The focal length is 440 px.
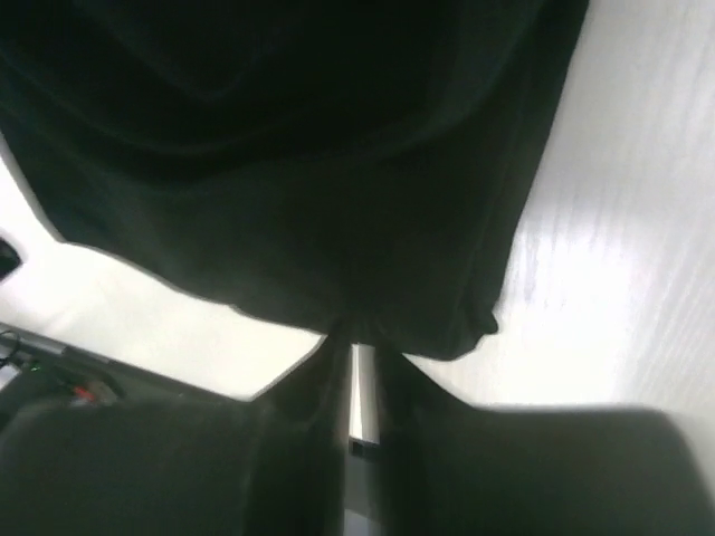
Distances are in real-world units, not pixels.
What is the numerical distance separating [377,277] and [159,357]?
242 mm

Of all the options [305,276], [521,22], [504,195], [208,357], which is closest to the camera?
[521,22]

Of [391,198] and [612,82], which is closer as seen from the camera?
[612,82]

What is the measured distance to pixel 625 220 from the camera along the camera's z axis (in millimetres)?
141

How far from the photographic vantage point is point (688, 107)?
4.58 inches

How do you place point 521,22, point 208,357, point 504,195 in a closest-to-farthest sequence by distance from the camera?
point 521,22, point 504,195, point 208,357

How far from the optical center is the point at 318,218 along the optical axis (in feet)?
0.60

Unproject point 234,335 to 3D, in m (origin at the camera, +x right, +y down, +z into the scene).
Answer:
(-0.083, 0.038, 0.276)

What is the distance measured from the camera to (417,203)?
0.16 meters

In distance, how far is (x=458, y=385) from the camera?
226mm

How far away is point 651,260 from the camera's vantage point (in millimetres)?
146

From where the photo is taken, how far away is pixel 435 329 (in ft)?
0.65

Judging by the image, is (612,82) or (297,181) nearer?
(612,82)

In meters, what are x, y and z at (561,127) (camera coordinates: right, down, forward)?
(0.061, -0.046, 0.131)

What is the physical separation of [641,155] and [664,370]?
0.10 meters

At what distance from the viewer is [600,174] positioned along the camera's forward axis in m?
0.14

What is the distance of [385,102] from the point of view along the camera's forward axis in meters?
0.14

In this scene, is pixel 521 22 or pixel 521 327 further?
pixel 521 327

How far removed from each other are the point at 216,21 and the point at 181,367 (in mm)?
274

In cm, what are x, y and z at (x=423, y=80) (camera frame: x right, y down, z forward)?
(2.0, -6.2, 13.5)

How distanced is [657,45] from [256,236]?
162mm

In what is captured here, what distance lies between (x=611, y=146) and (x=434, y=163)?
0.06m
